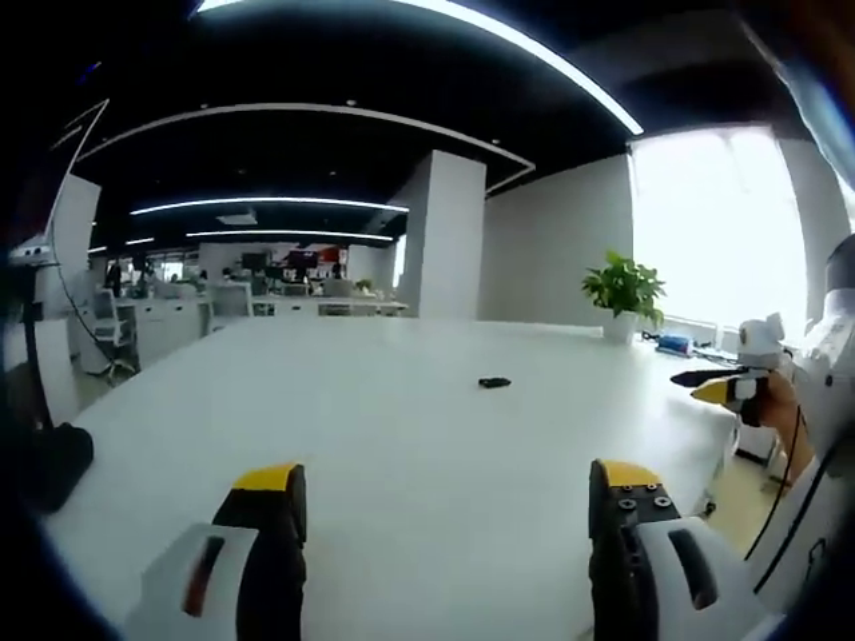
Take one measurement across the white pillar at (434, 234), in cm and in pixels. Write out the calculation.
True span ~ 93.0 cm
Endpoints: (406, 233), (482, 236)
Span in pixels = sqrt((482 - 406)**2 + (236 - 233)**2) = 76 px
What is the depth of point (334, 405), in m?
0.26
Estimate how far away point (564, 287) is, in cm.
281.4
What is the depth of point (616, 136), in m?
1.89
